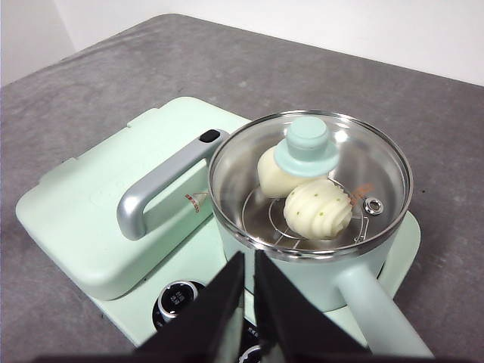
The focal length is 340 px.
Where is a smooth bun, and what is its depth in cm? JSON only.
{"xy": [272, 172], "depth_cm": 30.7}
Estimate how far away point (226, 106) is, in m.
0.603
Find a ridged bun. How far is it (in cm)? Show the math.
Location: (318, 209)
Opposite edges: (292, 230), (343, 190)
Apparent size = √((343 - 292)² + (230 - 190)²) = 65 px
True size ≈ 5.4 cm
Depth = focal length × true size / apparent size = 340 × 5.4 / 65 = 28.2 cm
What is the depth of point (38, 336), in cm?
33.8
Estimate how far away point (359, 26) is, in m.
0.656
